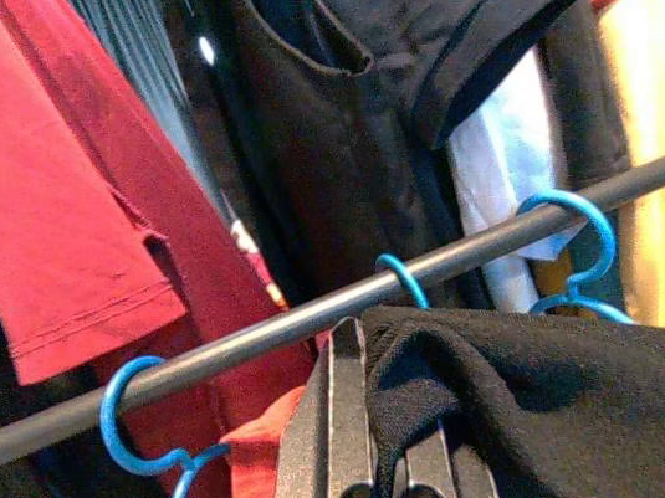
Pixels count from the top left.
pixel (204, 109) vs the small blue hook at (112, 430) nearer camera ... small blue hook at (112, 430)
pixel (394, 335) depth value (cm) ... 8.7
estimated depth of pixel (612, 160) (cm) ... 31.0
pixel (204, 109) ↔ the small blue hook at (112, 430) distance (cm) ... 32.8
